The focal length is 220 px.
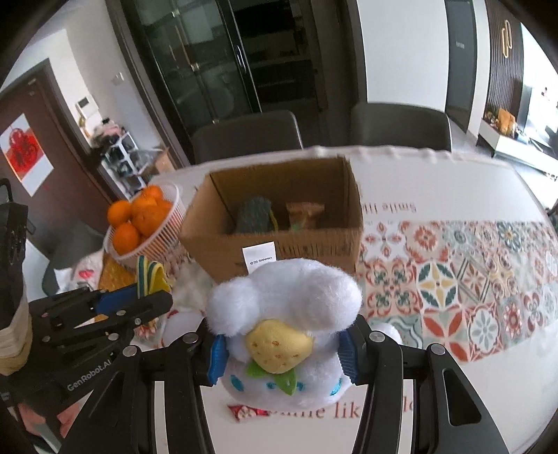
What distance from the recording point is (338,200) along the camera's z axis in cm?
36.6

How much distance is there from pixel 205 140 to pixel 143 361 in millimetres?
732

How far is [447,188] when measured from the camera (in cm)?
41.5

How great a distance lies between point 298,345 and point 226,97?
1.661 metres

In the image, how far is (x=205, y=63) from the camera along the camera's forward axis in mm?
1041

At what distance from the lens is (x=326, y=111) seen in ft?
4.629

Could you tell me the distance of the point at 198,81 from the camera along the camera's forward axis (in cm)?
115.6

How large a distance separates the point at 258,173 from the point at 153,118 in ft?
5.250

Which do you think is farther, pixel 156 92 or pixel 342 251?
pixel 156 92

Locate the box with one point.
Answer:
(275, 215)

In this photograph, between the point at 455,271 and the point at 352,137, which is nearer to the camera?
the point at 455,271

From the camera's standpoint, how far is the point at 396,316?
288 mm

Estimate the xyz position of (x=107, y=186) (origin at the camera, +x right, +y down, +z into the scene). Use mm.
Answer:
(-1622, -498, 1457)

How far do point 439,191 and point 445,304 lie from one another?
0.289 meters

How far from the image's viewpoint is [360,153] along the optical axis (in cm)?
55.1

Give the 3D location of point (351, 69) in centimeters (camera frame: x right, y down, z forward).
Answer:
(45.9, -113.0, 103.2)

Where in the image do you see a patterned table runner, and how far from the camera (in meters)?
(453, 272), 0.299 meters

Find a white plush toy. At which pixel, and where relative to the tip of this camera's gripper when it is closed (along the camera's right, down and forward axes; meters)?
(286, 304), offset (0.000, -0.012, -0.049)

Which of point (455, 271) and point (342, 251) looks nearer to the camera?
point (342, 251)

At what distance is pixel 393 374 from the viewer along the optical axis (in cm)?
5.4
